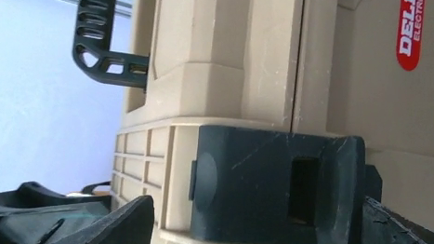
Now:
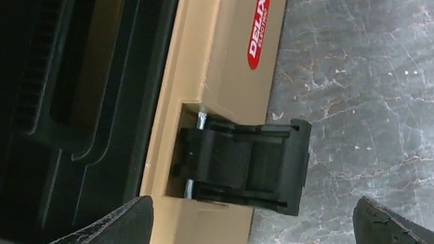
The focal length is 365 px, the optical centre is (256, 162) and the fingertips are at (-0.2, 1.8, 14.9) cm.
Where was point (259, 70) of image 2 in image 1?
[421, 69]
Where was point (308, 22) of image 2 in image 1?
out of view
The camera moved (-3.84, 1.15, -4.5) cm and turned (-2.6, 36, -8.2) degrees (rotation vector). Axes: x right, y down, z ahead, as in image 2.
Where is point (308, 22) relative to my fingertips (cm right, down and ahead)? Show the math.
In image 1: out of view, so can't triangulate
Depth: about 36.0 cm
Right of the camera = (x - centre x) * depth / focal length = (308 - 256) * 36.0 / 365 = 5.1 cm
Down from the camera = (y - centre y) * depth / focal length = (22 - 162) * 36.0 / 365 = -13.8 cm
Offset = (right, down, depth) - fingertips = (5.1, -13.8, 36.0) - (-0.2, 1.8, 14.9) = (5.3, -15.6, 21.1) cm
Would the fingertips close on that exact spot? no
